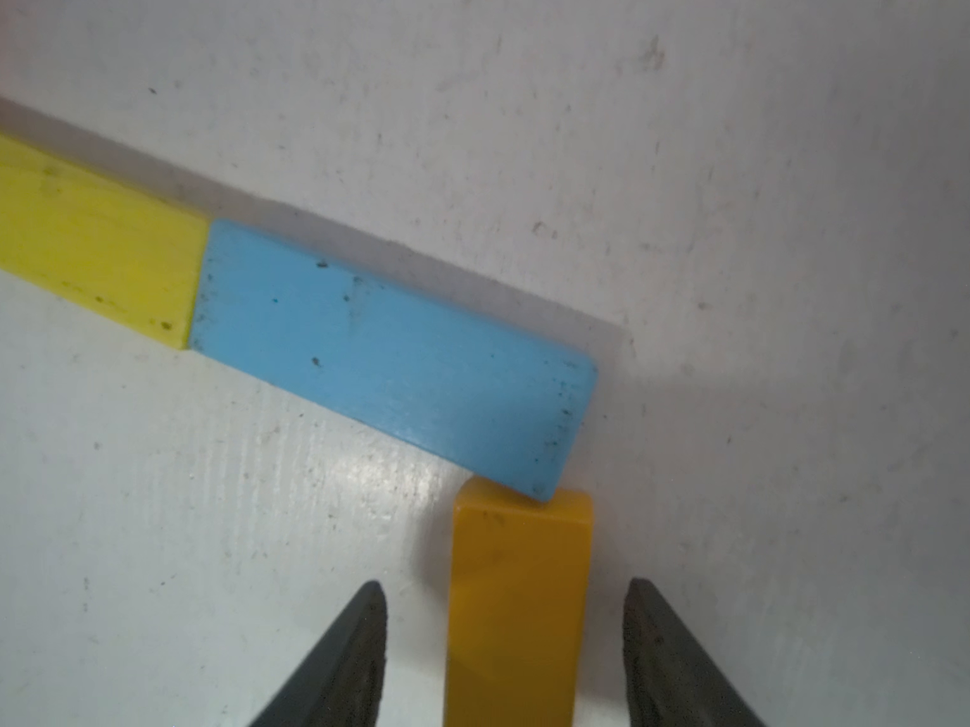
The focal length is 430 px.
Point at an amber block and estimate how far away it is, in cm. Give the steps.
Position in the image: (518, 592)
Opposite edges: (448, 601), (585, 607)
Apparent size = √((585 − 448)² + (607 − 601)²) = 137 px
Real size ≈ 2.7 cm
Distance = focal length × real size / apparent size = 430 × 2.7 / 137 = 8.5 cm
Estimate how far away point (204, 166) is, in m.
0.099
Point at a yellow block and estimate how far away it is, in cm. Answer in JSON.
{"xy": [42, 217], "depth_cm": 9.2}
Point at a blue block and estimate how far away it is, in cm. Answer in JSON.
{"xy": [390, 362], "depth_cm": 8.5}
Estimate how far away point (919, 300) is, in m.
0.080
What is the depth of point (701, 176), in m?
0.083
